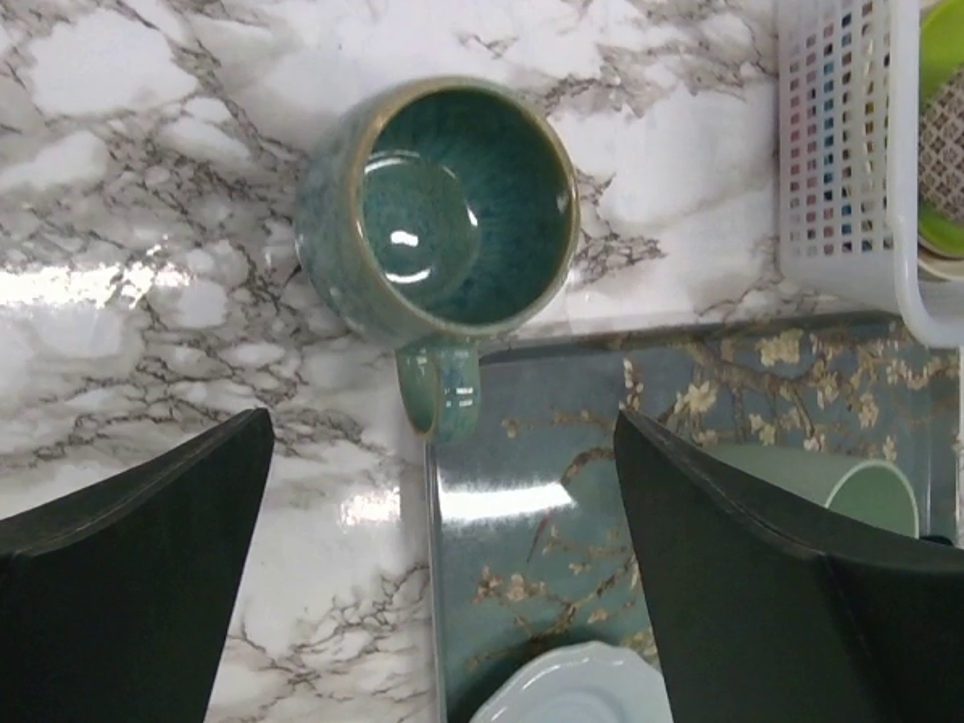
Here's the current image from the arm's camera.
Question: Is a small leftward camera yaw a good way to centre the white plastic bin located at (x=848, y=7)?
Answer: No

Question: If the pale green cup located at (x=868, y=490) is tapped gently on its left side as the camera sees it, so it shifts a bit, are the dark teal handled mug located at (x=437, y=219) and the pale green cup located at (x=868, y=490) further apart or closer together afterwards?
Answer: Further apart

Question: Shifting the dark teal handled mug located at (x=437, y=219) which way, left or right in the camera view, would widen the horizontal gap between it and the pale green cup located at (x=868, y=490)?
Answer: Left

Question: Which side of the white plastic bin located at (x=848, y=7) would you tap to send it away from the middle of the picture, left or right?
Answer: Left

